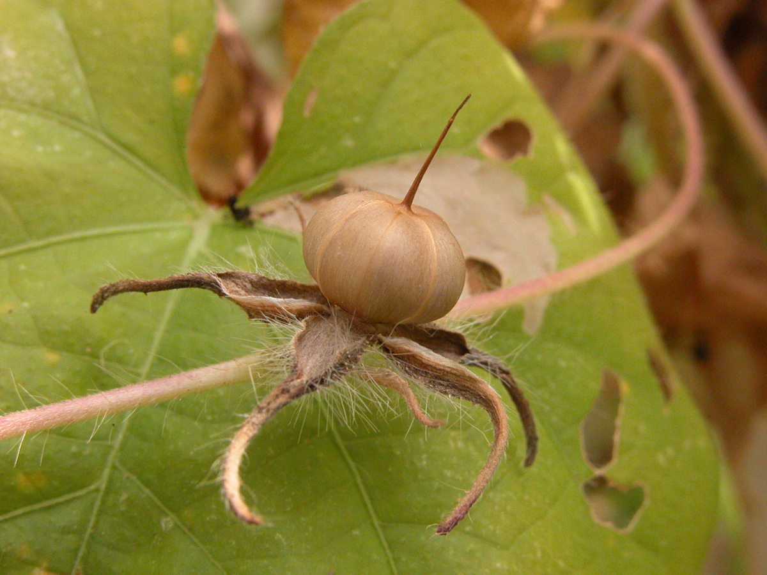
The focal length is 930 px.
(1) Tell me how wide the brown dried leaf @ 230,116 is. Use a full sentence.
Solution: From the image, the width of the brown dried leaf @ 230,116 is estimated at 0.8cm.
(2) Can you tell me whether the curled sepal @ 233,290 or the brown dried leaf @ 230,116 is closer to the camera? Use a full sentence.
Solution: Between the curled sepal @ 233,290 and the brown dried leaf @ 230,116, the one closer to the camera is the curled sepal.
